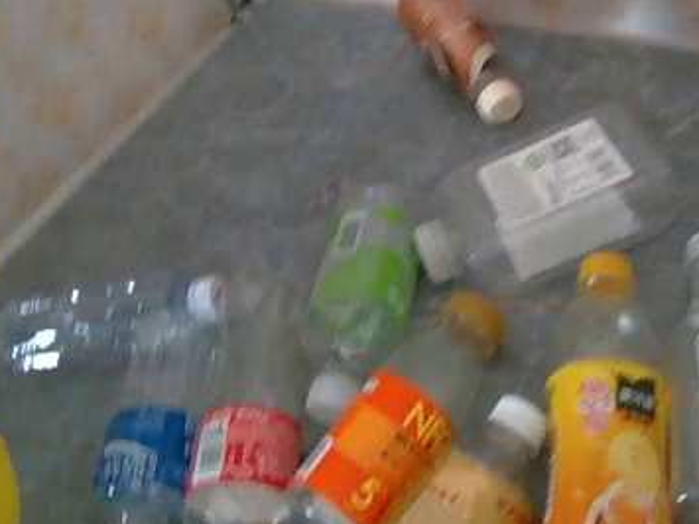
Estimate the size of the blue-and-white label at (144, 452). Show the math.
Real size ≈ 4.9 cm
Opposite edges: (138, 492), (153, 407)
Apparent size = √((153 - 138)² + (492 - 407)²) = 86 px
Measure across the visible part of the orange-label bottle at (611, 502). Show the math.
Real size ≈ 5.5 cm
Opposite edges: (548, 502), (670, 502)
Apparent size = 670 - 548 = 122 px
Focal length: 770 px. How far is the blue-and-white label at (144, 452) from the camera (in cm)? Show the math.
Distance = focal length · real size / apparent size = 770 · 4.9 / 86 = 43.9 cm
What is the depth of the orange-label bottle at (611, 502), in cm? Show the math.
Distance = focal length · real size / apparent size = 770 · 5.5 / 122 = 34.7 cm
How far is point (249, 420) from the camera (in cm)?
43.8
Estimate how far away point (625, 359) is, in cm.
38.8
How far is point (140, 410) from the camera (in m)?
0.465
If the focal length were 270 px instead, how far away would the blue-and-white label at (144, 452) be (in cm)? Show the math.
Distance = focal length · real size / apparent size = 270 · 4.9 / 86 = 15.4 cm
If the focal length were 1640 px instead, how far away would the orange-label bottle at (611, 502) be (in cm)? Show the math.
Distance = focal length · real size / apparent size = 1640 · 5.5 / 122 = 73.9 cm
